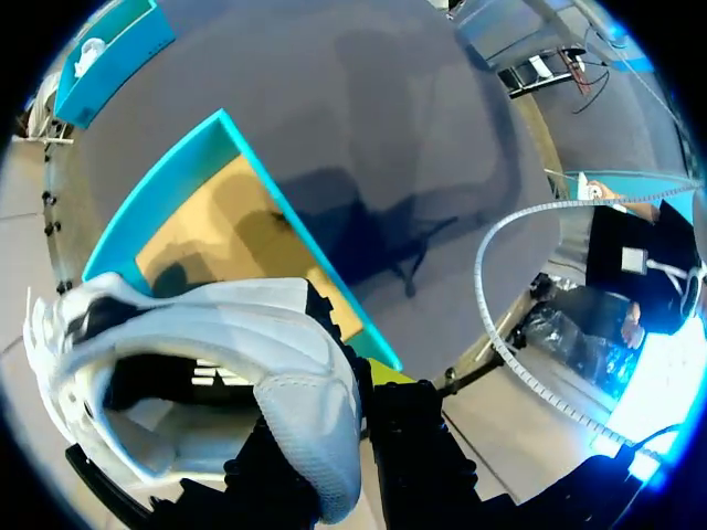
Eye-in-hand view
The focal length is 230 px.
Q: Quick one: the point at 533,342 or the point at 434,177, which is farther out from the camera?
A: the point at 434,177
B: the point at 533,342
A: B
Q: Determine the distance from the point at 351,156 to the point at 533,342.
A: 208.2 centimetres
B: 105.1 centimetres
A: A
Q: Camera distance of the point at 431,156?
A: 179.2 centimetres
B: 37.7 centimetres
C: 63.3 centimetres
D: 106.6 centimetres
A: B
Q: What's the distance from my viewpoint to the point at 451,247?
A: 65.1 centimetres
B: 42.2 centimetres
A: B
